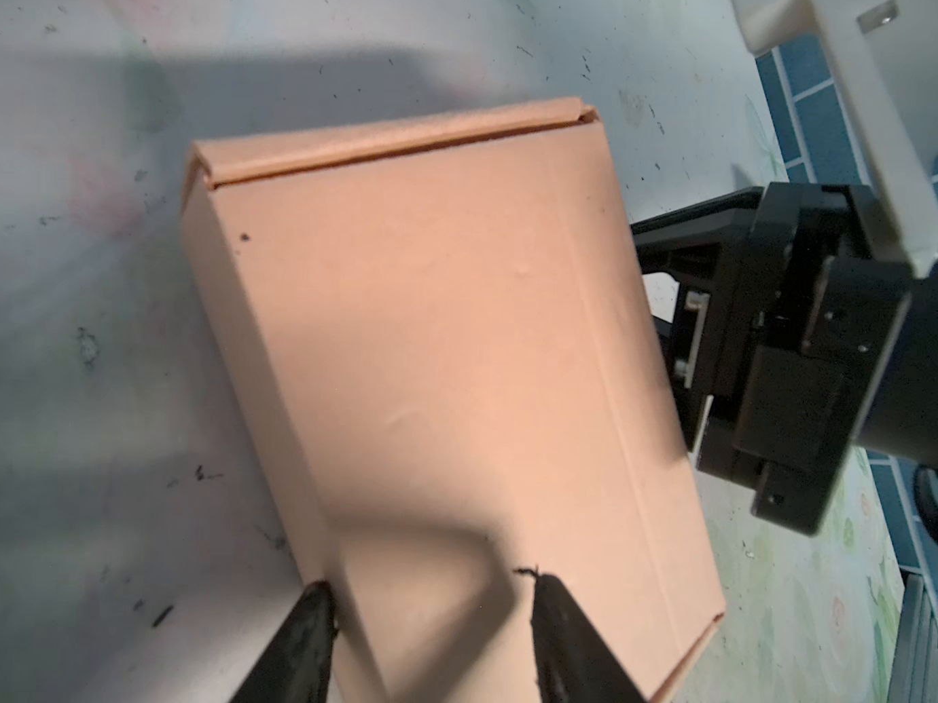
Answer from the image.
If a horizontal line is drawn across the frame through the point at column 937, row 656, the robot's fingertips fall above it.
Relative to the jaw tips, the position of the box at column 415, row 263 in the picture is higher.
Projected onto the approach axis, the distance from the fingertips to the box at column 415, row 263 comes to 32 mm.
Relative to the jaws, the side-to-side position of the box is 2 mm to the left.
